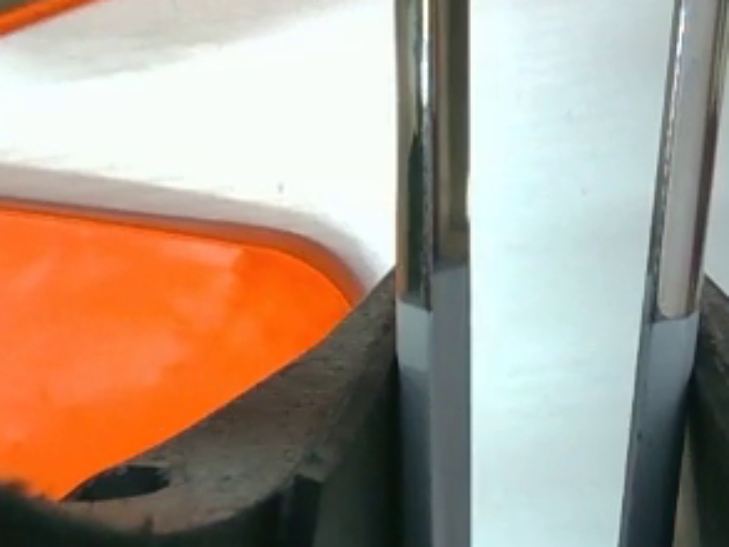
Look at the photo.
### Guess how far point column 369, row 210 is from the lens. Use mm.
approximately 226 millimetres

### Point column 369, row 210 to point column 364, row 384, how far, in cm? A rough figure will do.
approximately 13 centimetres

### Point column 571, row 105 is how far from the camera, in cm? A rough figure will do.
approximately 21 centimetres

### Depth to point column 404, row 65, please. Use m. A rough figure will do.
approximately 0.10 metres

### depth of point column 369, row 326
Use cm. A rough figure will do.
approximately 12 centimetres

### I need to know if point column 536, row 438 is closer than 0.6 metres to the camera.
yes

